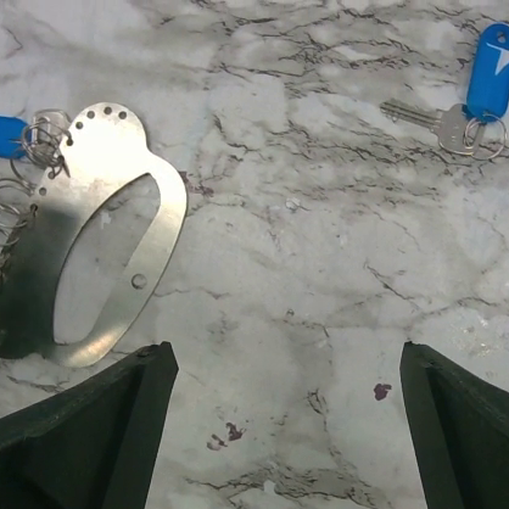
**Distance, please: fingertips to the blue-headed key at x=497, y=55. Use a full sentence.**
Measured at the fingertips, my distance to the blue-headed key at x=497, y=55 is 19.0 centimetres.

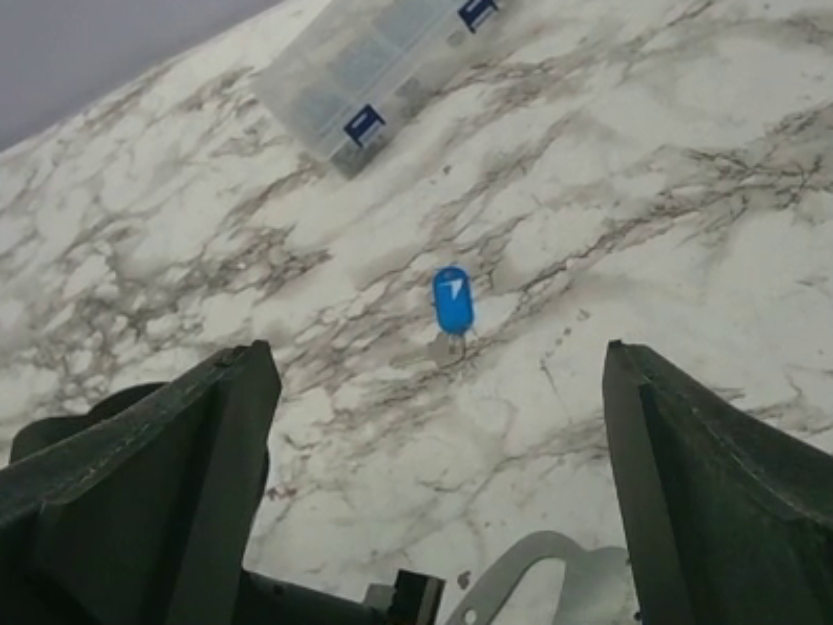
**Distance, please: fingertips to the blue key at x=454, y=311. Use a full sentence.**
Measured at the fingertips, my distance to the blue key at x=454, y=311 is 35.9 centimetres.

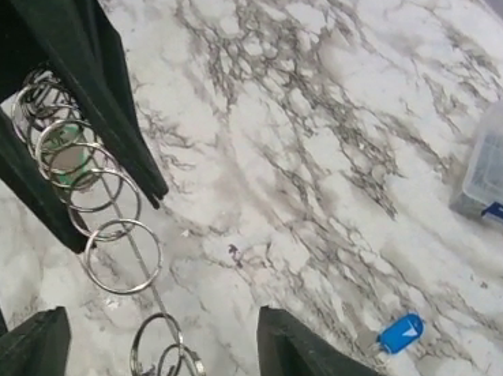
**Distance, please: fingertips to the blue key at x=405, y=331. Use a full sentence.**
Measured at the fingertips, my distance to the blue key at x=405, y=331 is 38.3 centimetres.

